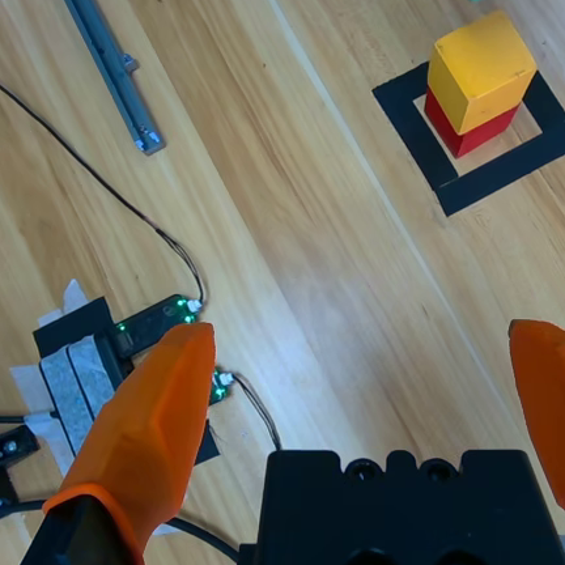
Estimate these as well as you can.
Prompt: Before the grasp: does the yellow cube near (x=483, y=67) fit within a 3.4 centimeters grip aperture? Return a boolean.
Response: False

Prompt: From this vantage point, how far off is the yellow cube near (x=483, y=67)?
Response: 26.2 centimeters.

